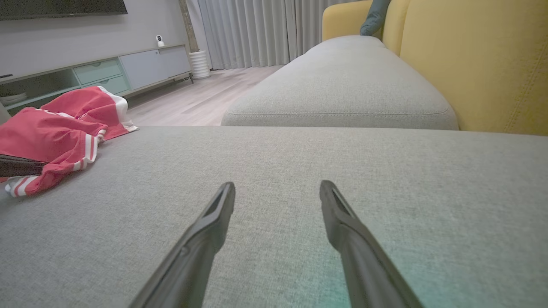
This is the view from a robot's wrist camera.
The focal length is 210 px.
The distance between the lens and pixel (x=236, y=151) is 0.25 m.
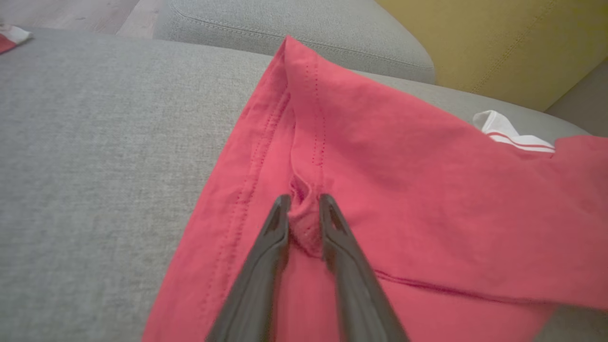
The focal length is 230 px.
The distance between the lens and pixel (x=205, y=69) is 0.17 m.
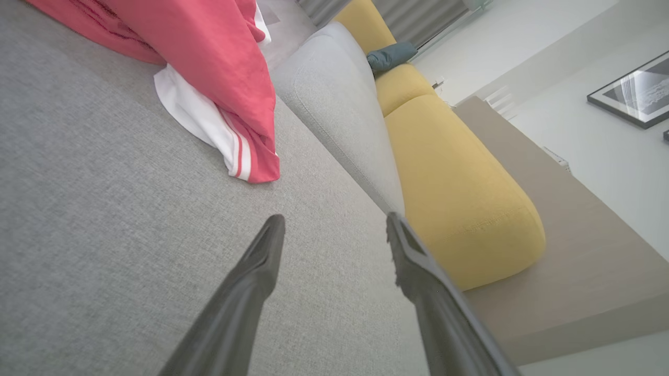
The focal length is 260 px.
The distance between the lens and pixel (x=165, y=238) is 0.16 m.
